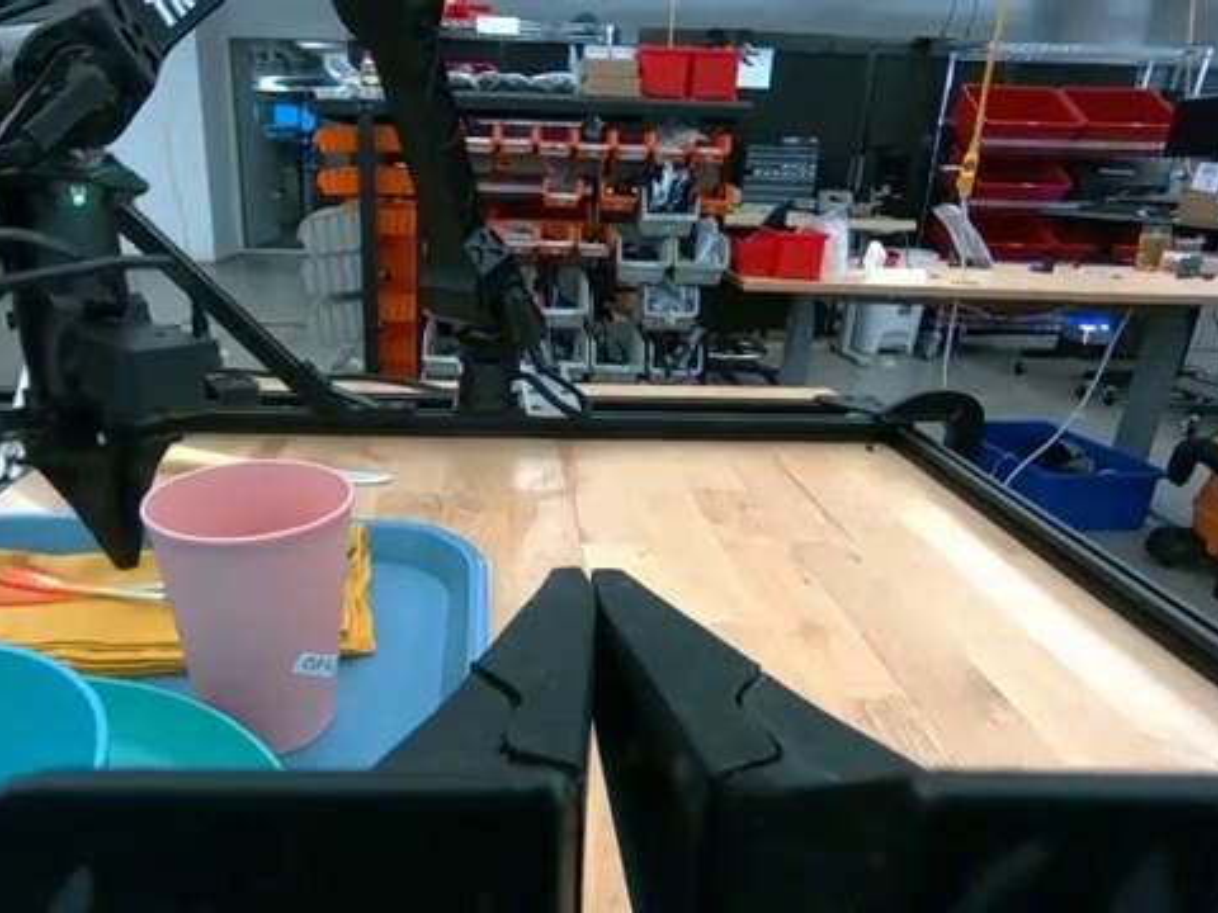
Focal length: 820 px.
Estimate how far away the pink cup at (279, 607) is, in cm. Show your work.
Actual size ≈ 6.3 cm
Edges: (173, 607), (343, 607)
Size in pixels = 343 − 173 = 170 px
Depth = focal length × actual size ÷ size in pixels = 820 × 6.3 ÷ 170 = 30.4 cm
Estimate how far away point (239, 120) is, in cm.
434.7
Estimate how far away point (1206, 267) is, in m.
2.395
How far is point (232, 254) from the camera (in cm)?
457.3
